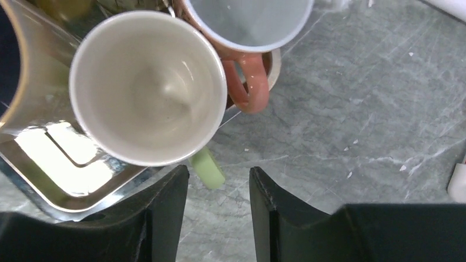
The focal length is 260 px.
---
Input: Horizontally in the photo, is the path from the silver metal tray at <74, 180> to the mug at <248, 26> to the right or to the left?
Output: Right
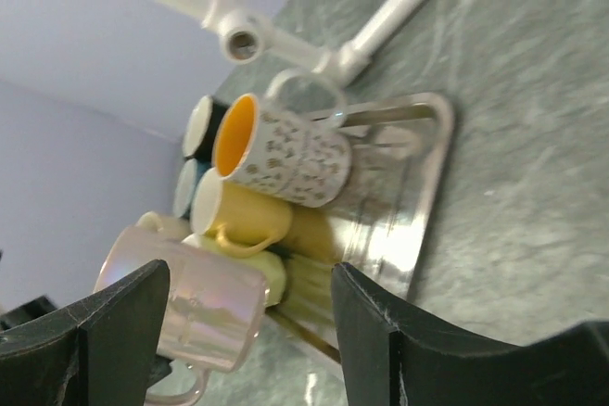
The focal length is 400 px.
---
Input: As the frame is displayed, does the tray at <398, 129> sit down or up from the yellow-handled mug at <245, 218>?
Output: Up
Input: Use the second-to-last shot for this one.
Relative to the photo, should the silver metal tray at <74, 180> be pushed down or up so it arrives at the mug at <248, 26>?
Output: Up
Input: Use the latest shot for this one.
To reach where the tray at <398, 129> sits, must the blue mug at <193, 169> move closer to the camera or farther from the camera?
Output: Closer
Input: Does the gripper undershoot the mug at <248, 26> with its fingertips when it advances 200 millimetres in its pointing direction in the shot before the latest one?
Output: No
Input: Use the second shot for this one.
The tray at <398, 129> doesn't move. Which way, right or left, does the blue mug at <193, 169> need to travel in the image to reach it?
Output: Right
